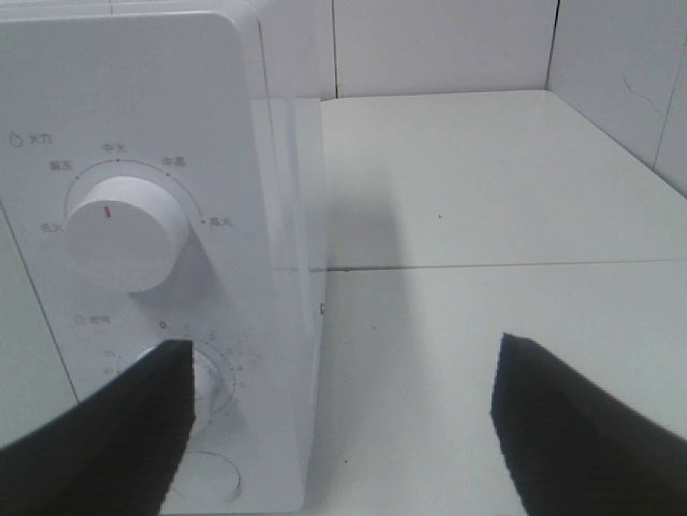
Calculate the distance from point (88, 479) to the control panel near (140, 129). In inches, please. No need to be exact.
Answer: 5 in
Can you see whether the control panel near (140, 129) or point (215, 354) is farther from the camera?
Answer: Point (215, 354)
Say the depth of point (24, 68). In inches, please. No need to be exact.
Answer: 7 in
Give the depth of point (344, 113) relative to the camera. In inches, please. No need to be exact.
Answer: 38 in
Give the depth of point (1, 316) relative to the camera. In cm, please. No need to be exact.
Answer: 22 cm
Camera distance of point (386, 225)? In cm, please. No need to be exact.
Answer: 58 cm
